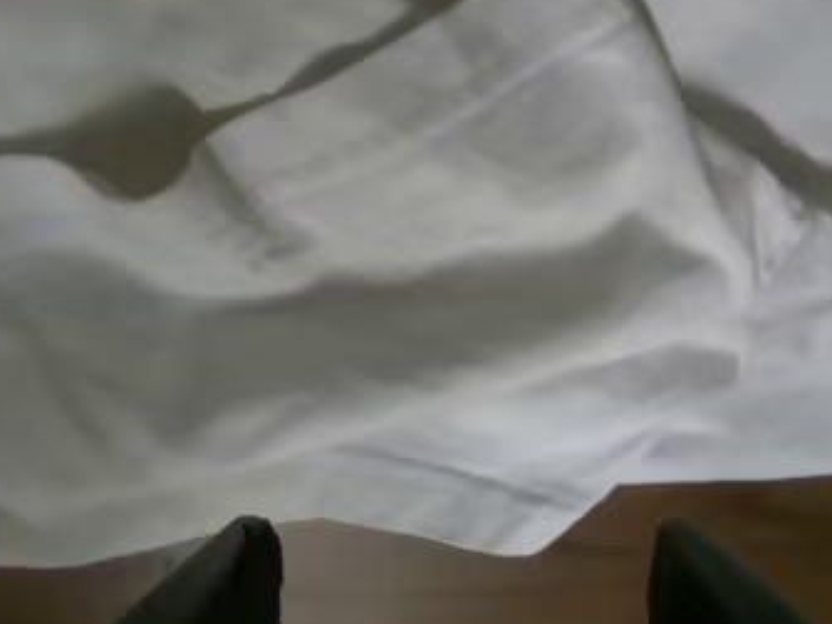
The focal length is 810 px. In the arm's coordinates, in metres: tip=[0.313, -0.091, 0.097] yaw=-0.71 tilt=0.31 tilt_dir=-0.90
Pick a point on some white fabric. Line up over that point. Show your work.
White fabric: at (489, 290)
Going straight down, the gripper lands at: (311, 209)
Error right in the picture ≈ 0.042 m
Error up in the picture ≈ -0.027 m
Picture right, in the arm's axes = (cos(yaw), sin(yaw)) = (cos(-0.71), sin(-0.71)) = (0.758, -0.652)
Picture up, in the arm's axes = (-sin(yaw), cos(yaw)) = (0.652, 0.758)
Move = error right · picture right + error up · picture up = 0.042 · (0.758, -0.652) + (-0.027) · (0.652, 0.758) = (0.014, -0.048) m
New position = tip + move = (0.313, -0.091) + (0.014, -0.048) = (0.327, -0.139) m
Distance to move = √(0.014² + (-0.048)²) = 0.050 m
Lined up to begin with (within 0.02 m)? 0.050 ≥ 0.02, so no
